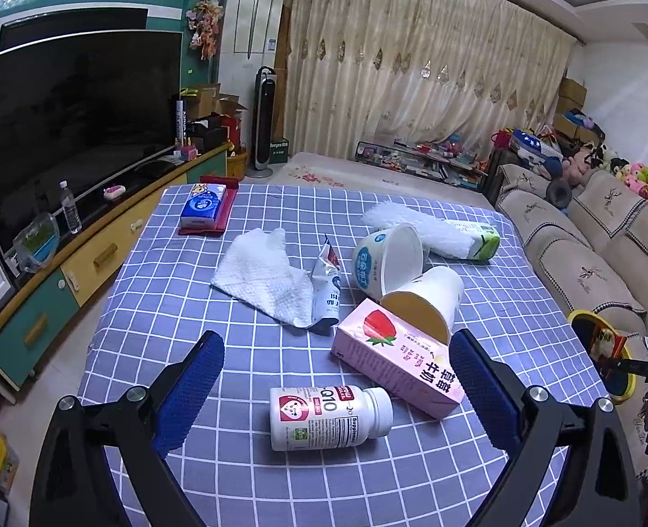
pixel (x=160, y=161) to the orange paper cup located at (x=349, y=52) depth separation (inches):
Orange paper cup not found.
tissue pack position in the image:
(x=203, y=204)
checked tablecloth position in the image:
(x=160, y=321)
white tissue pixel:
(x=262, y=272)
